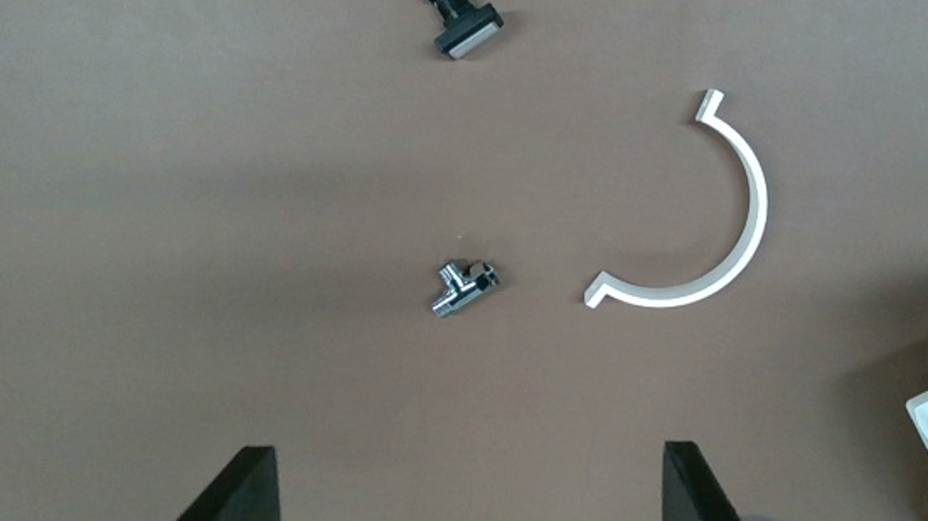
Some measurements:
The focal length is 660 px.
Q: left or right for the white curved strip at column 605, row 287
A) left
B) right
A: B)
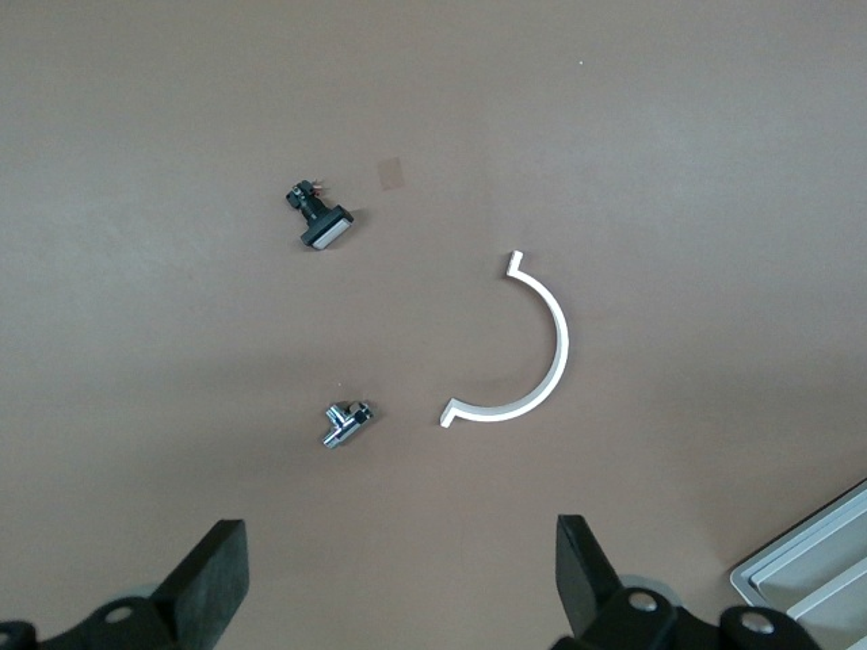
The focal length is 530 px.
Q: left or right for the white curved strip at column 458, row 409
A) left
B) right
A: B)
